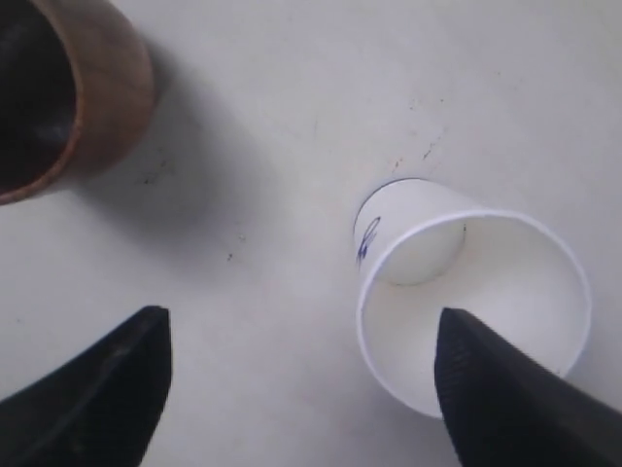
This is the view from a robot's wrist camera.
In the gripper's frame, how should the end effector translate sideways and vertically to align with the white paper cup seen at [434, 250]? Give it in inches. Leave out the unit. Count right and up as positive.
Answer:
[2.4, -0.9]
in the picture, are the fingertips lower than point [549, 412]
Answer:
no
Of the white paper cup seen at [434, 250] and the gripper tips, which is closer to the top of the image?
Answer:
the white paper cup seen at [434, 250]
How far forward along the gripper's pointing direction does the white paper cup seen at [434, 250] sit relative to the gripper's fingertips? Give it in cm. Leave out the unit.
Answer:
10.2
